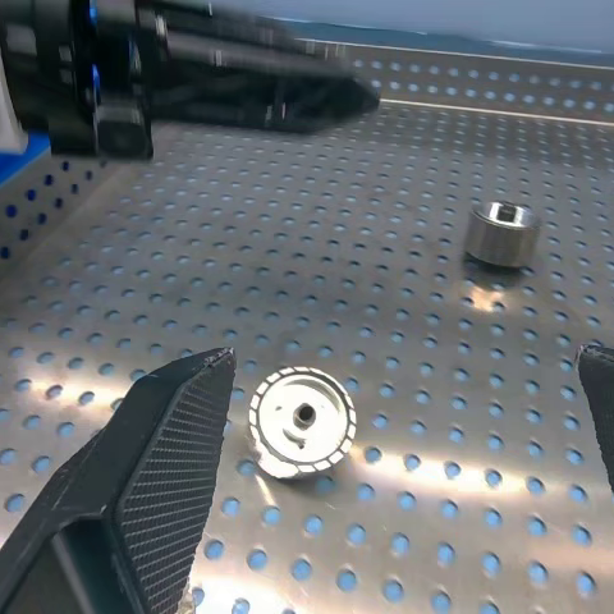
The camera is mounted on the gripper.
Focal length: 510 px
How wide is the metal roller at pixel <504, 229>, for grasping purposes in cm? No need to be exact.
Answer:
4 cm
